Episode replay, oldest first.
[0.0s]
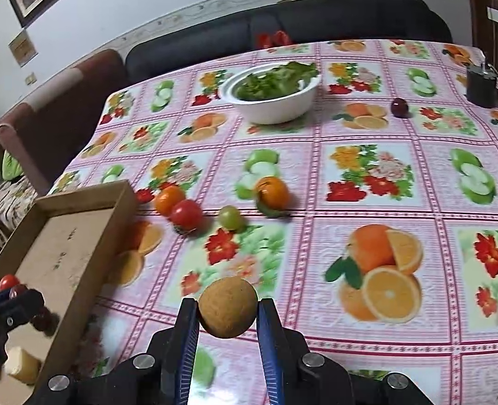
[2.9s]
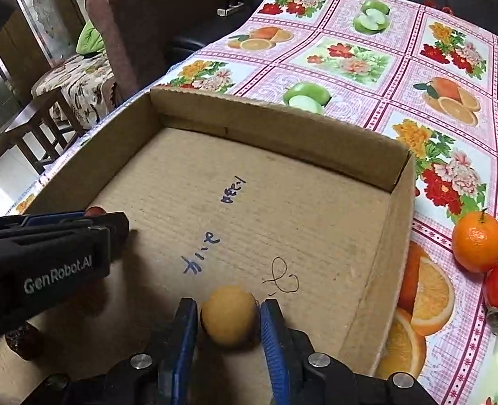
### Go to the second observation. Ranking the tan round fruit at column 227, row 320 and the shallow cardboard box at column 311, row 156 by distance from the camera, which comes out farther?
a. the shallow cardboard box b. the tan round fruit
a

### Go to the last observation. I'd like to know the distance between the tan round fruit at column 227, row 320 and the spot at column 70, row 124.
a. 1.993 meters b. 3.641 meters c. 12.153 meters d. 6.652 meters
a

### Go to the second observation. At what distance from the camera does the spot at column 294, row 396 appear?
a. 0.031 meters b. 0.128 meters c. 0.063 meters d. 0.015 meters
c

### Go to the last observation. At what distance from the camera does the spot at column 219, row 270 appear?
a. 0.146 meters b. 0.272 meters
a

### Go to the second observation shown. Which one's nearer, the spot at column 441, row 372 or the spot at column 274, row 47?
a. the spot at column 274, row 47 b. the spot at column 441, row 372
b

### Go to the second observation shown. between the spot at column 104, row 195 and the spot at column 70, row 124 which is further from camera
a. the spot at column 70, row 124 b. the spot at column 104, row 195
a

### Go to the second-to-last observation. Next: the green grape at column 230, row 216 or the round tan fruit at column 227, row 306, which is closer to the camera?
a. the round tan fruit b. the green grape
a

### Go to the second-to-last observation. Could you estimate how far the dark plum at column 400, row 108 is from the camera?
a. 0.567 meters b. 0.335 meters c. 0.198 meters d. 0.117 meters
b

